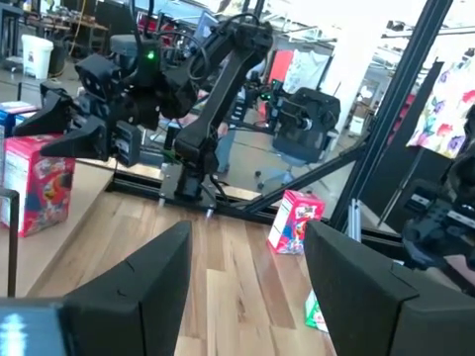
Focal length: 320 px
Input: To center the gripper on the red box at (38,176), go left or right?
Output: Left
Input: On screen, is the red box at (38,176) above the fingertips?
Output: Yes
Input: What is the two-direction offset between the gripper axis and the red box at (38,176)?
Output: 0.241 metres left / 0.074 metres down
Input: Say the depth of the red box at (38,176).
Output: 0.394 metres
